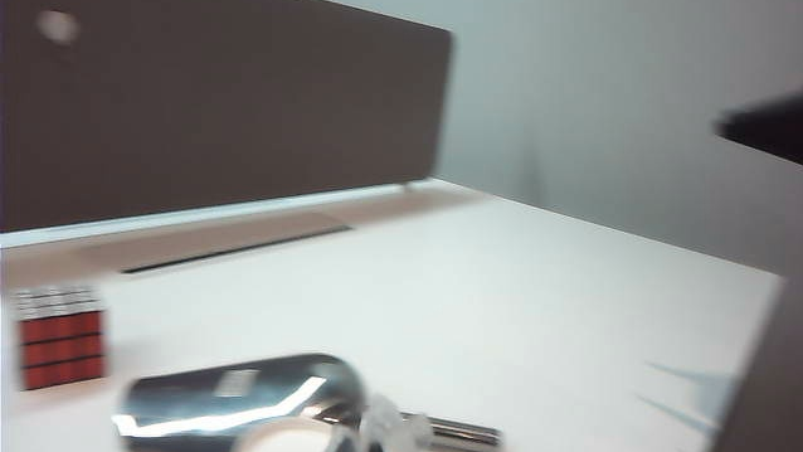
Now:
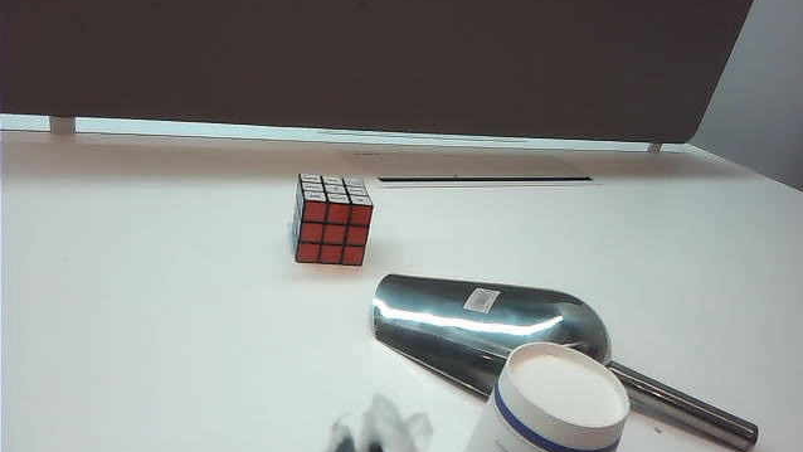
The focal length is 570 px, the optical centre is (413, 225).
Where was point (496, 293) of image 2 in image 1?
[251, 372]
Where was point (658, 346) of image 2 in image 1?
[415, 376]
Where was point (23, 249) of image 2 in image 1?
out of view
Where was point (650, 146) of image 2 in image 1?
[399, 187]
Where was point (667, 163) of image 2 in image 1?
[419, 198]
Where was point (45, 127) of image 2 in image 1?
out of view
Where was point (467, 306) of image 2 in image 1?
[218, 394]
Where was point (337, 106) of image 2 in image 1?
[59, 201]
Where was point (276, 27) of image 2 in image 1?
out of view
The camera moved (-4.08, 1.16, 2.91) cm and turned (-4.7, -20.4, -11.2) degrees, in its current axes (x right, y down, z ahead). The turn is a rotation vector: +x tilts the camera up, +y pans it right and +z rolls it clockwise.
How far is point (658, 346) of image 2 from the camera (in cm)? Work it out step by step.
Match in image 1: (415, 376)
Lens distortion: small
Corrected for the turn = (415, 376) rotated by (4.7, 20.4, 11.2) degrees = (597, 352)
Parallax in x = 597 - 658 = -61 px
Pixels from centre = 597 - 413 = 184 px
Depth = (focal length * move right - pixels from centre * move ahead) / parallax = (570 * (-4.08) - 184 * 2.91) / (-61) = (-2325.6 - 535.44) / (-61) = -2861.04 / (-61) = 46.9 cm
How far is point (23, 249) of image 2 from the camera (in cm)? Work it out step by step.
Match in image 1: out of view, so can't triangulate
Estimated depth: about 41.4 cm
